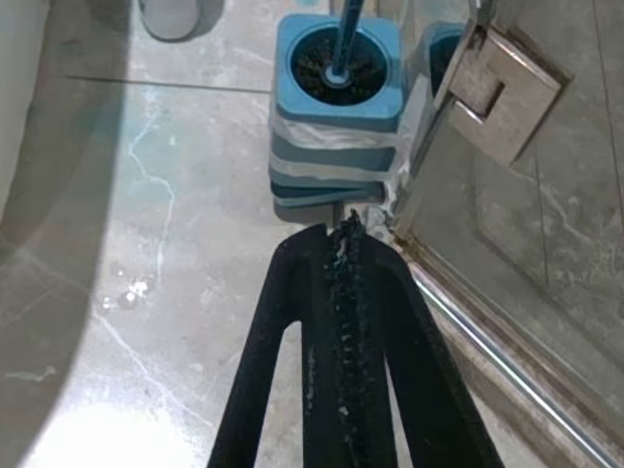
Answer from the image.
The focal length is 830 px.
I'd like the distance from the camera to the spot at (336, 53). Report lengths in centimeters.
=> 67.4 centimeters
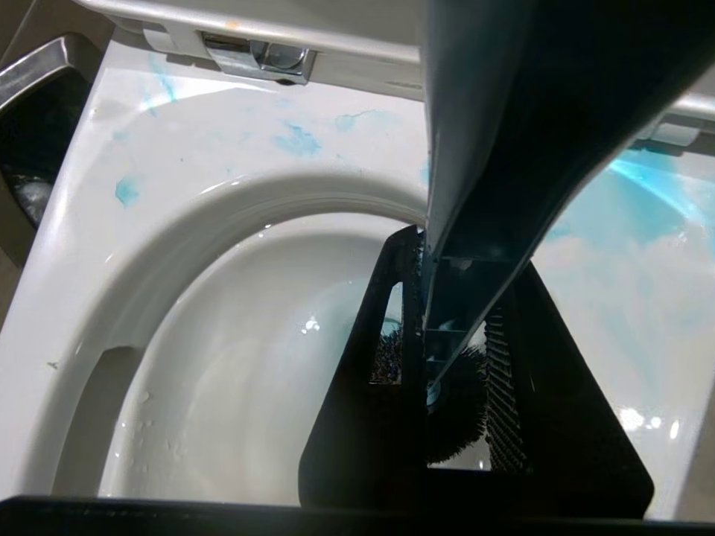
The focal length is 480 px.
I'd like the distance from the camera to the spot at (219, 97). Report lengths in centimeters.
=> 32.2 centimeters
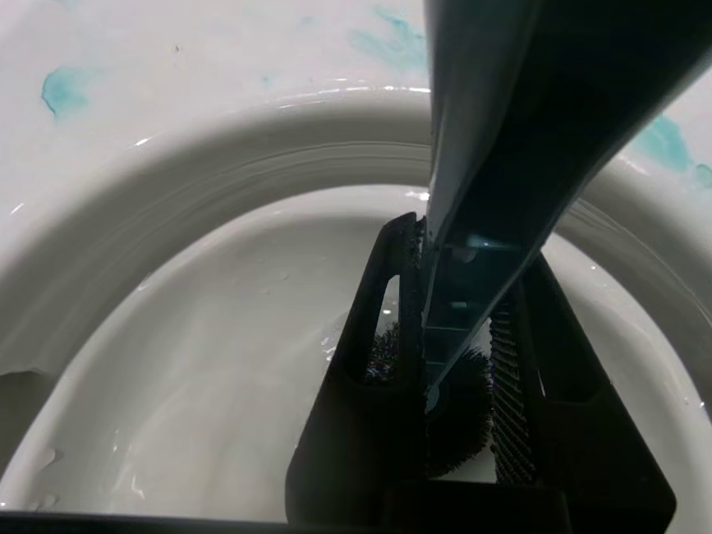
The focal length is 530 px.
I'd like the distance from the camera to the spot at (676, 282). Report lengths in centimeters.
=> 16.6 centimeters
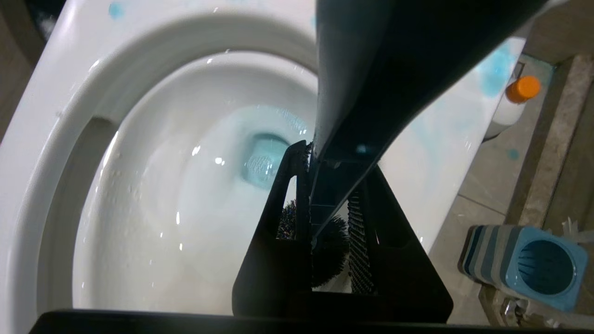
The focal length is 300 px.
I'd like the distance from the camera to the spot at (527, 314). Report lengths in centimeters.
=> 52.6 centimeters
